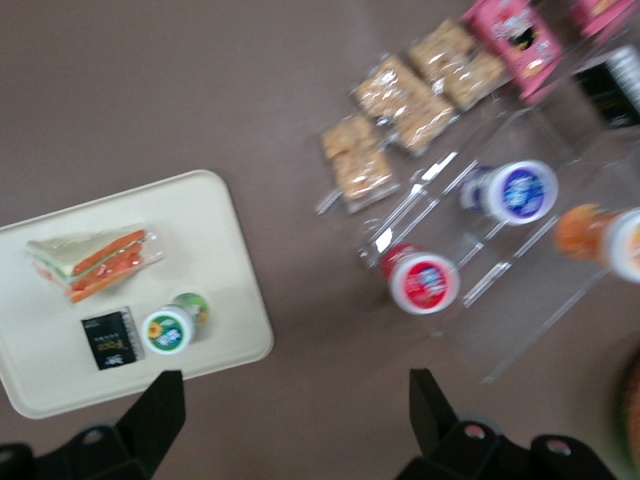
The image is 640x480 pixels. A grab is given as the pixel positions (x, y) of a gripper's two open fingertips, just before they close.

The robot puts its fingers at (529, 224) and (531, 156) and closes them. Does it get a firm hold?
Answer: Yes

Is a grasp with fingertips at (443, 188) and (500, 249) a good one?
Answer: No

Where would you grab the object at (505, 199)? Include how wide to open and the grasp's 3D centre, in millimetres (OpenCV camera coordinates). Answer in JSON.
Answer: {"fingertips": [[502, 231], [510, 153]], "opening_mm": 75, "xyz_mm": [174, -46, 367]}

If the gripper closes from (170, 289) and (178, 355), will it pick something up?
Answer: Yes

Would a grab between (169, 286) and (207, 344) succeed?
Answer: Yes

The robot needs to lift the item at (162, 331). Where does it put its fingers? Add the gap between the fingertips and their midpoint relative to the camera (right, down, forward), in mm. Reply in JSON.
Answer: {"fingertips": [[153, 301], [197, 345]], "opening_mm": 76, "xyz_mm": [-184, 102, 474]}

